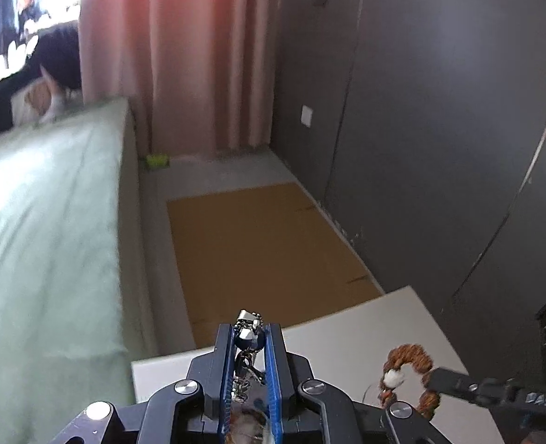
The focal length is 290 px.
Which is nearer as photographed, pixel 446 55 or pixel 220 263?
pixel 446 55

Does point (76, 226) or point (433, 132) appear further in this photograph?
point (433, 132)

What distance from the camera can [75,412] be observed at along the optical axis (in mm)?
217

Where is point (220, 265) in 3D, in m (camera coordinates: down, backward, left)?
(0.156, -1.009, 0.188)

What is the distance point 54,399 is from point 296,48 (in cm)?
153.6

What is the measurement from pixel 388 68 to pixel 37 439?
3.841 feet

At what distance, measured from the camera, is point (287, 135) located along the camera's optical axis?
153.2cm

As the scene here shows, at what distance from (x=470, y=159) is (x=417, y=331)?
49.4cm

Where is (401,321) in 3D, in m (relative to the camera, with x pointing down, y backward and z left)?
(0.142, -0.382, -0.197)

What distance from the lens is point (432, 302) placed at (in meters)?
0.77

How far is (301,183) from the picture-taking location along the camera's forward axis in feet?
4.92

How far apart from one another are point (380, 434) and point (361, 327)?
1.115 feet

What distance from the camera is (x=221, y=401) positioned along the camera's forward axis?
6.7cm

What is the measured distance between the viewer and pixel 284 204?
4.375ft

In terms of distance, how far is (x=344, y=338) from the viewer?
13.97 inches

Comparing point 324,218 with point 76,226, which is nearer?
point 76,226

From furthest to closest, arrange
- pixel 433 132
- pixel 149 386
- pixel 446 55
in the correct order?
pixel 433 132, pixel 446 55, pixel 149 386

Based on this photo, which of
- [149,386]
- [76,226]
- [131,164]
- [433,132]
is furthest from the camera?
[131,164]

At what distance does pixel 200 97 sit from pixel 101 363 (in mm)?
1353

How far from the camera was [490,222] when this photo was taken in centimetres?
56.3

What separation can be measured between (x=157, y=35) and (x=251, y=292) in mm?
1232

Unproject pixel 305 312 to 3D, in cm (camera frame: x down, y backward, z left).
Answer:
(29.1, -88.9, -11.0)

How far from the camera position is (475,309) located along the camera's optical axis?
24.11 inches
